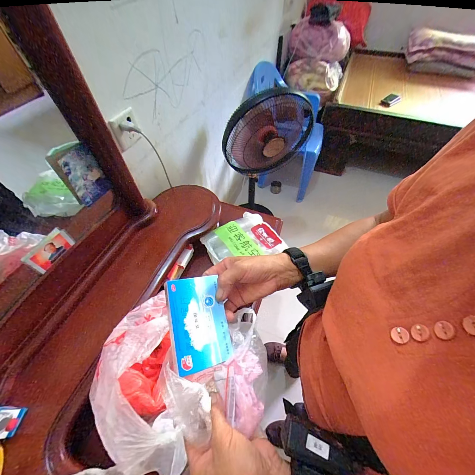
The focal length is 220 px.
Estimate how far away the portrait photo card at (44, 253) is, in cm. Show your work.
Opposite edges: (31, 267), (67, 233)
Actual span ≈ 10.7 cm
Span in pixels = √((67 - 31)² + (267 - 233)²) = 50 px
Depth = focal length × actual span / span in pixels = 220 × 10.7 / 50 = 47.1 cm
